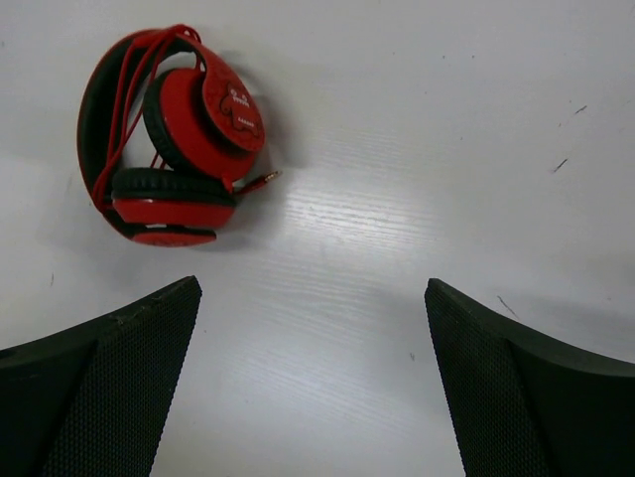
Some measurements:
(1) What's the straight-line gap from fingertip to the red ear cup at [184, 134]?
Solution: 0.159 m
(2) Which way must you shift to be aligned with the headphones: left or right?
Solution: Left
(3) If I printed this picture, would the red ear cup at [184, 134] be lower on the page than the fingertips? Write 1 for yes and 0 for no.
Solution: 0
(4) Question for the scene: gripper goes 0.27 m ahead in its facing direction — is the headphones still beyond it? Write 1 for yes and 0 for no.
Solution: 0
